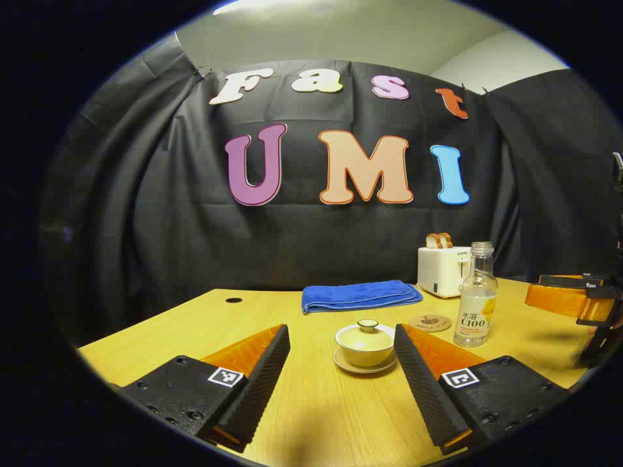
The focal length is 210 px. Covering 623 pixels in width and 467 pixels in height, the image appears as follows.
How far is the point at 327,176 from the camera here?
26.82 inches

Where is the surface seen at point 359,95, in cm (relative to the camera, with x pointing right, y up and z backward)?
(17.0, 66.8, -68.3)

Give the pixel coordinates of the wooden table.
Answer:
(318, 415)

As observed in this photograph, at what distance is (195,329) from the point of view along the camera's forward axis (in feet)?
1.164

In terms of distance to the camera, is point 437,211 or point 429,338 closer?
point 429,338

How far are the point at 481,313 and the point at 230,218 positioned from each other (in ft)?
2.480

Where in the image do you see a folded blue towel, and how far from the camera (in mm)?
[359,296], 547 mm

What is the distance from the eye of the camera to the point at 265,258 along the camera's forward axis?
0.698 metres

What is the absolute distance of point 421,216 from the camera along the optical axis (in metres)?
0.663

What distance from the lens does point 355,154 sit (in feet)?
2.203

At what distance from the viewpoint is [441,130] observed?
64.7 cm

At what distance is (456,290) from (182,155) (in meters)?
1.065

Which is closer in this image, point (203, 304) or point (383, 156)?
point (203, 304)

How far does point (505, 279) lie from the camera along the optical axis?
1.698ft

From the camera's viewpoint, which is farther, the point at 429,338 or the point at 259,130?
the point at 259,130

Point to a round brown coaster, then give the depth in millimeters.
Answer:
(429, 322), 339 millimeters

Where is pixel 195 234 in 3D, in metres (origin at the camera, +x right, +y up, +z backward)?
(-0.429, 0.000, -0.677)

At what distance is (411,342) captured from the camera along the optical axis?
0.343 feet

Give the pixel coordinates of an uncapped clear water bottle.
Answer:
(476,295)

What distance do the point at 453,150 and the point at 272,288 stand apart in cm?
94.2

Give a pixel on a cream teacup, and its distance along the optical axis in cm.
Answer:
(365,346), 21.5 cm

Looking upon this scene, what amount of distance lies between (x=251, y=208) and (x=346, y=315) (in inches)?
19.66

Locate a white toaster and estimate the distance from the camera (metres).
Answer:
[443,268], 0.470 metres
